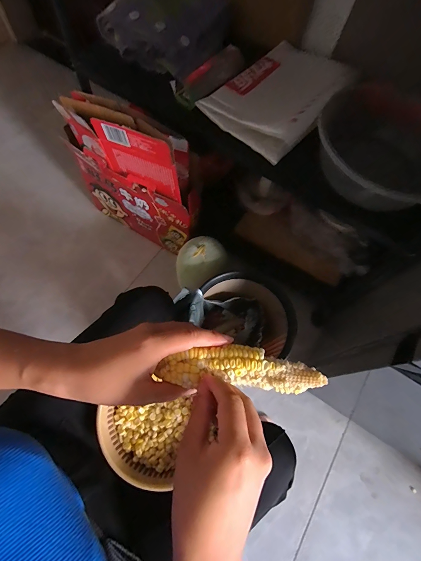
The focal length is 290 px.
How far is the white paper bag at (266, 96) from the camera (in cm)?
66.8
